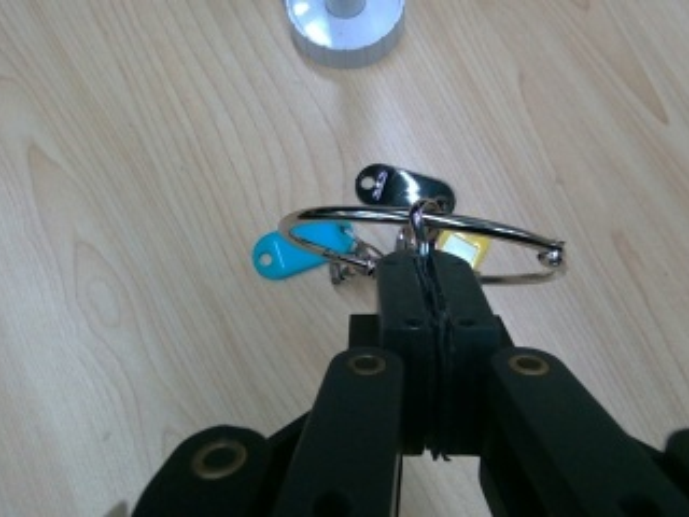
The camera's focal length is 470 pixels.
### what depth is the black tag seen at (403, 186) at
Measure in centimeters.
Along the camera's viewing axis, the black tag seen at (403, 186) is 22 cm out.

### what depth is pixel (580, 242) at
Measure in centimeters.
Along the camera's viewing axis, pixel (580, 242) is 21 cm out.

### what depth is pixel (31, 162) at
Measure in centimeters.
Along the camera's viewing axis, pixel (31, 162) is 24 cm out.

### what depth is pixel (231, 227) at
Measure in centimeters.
Along the camera's viewing axis, pixel (231, 227) is 22 cm out.

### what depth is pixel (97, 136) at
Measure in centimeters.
Along the camera's viewing axis, pixel (97, 136) is 24 cm out.

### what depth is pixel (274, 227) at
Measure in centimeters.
Along the camera's viewing axis, pixel (274, 227) is 22 cm out.

